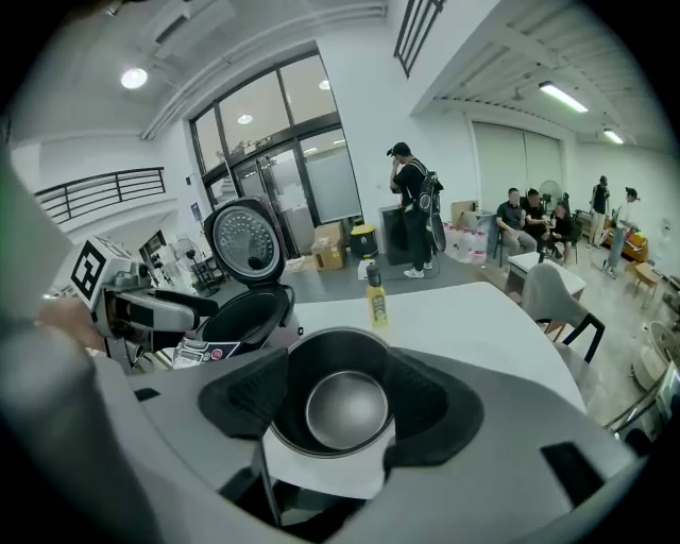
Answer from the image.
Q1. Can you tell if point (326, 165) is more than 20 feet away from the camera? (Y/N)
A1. N

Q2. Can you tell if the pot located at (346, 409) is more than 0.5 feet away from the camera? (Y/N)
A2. Y

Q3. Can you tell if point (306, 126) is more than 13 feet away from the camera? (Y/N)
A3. N

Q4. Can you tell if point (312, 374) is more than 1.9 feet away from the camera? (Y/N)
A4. N

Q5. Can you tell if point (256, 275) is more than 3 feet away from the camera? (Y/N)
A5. N

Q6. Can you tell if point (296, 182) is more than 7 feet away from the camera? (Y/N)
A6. Y

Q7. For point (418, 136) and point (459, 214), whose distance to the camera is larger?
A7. point (459, 214)

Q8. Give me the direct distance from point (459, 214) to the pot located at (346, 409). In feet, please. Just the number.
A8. 11.4

